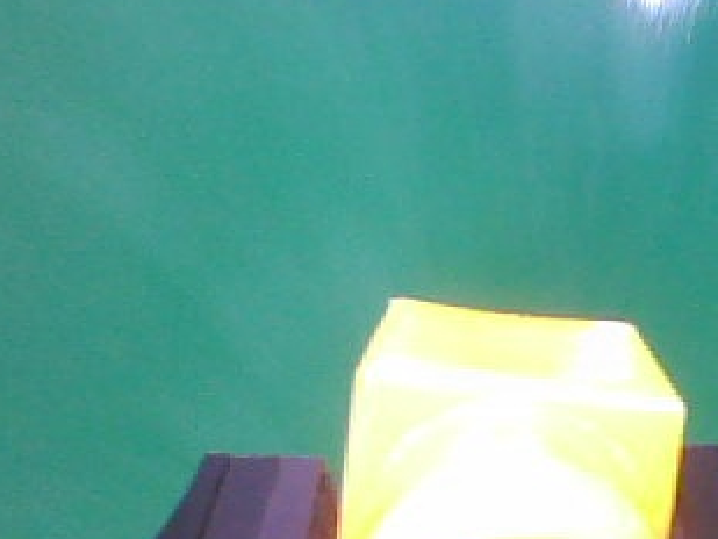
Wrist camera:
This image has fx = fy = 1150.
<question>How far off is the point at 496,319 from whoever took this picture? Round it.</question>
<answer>around 5 inches</answer>
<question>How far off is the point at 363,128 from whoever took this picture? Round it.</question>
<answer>around 9 inches</answer>
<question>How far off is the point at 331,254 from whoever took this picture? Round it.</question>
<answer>around 9 inches</answer>
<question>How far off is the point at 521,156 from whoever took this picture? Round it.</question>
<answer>around 8 inches</answer>
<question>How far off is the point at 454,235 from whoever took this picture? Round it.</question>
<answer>around 8 inches</answer>
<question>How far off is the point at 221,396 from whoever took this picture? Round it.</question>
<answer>around 9 inches</answer>
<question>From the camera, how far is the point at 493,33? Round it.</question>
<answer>around 8 inches</answer>
